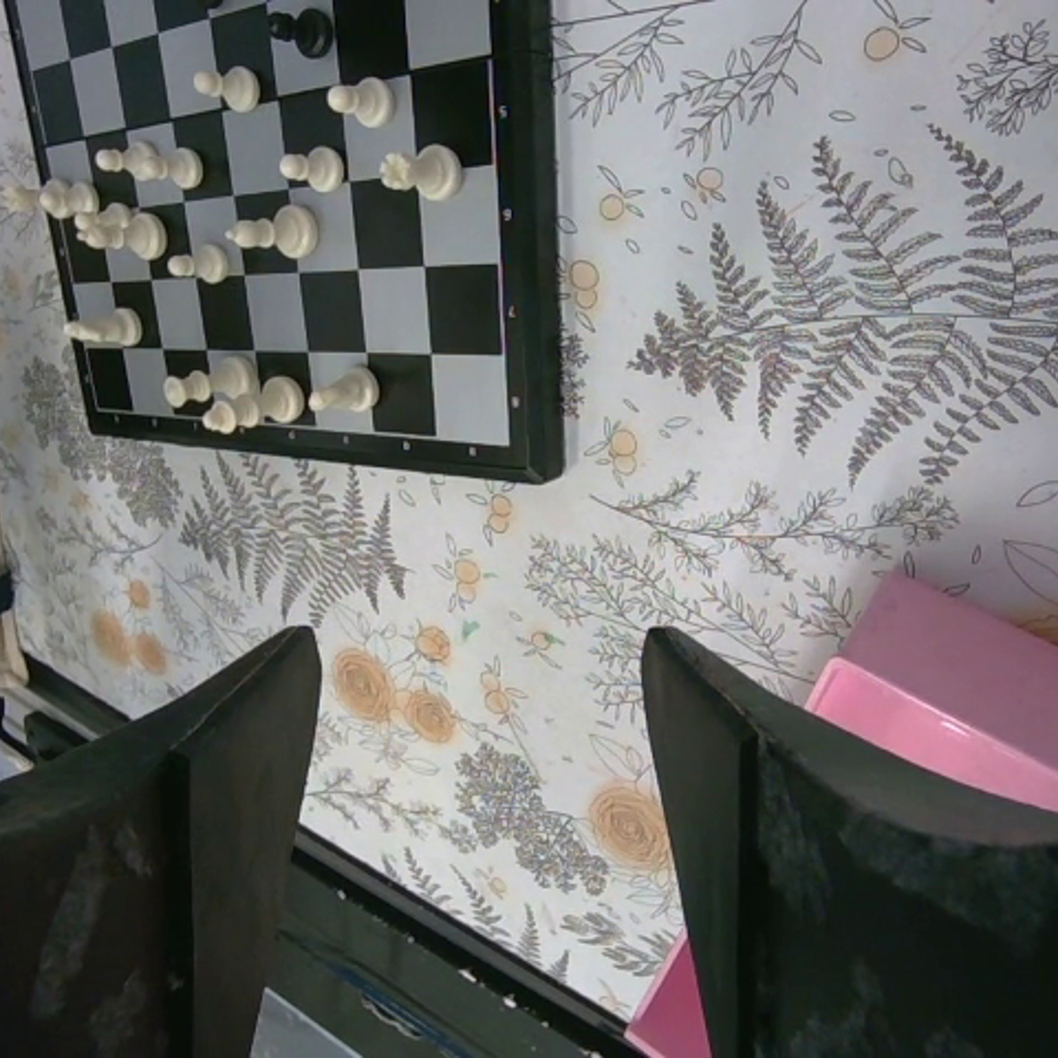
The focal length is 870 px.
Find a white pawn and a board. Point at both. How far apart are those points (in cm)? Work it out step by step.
White pawn: pixel (371, 100), depth ≈ 29.8 cm
Board: pixel (435, 296), depth ≈ 31.6 cm
Difference across the image ≈ 6.7 cm
Depth difference = 31.6 - 29.8 = 1.8 cm
Distance = √(difference across the image² + depth difference²) = √(6.7² + 1.8²) = 6.9 cm
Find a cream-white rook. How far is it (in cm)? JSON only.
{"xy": [355, 391], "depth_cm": 33.4}
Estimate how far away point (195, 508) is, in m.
0.460
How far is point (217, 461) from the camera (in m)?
0.437
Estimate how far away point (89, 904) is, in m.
0.066
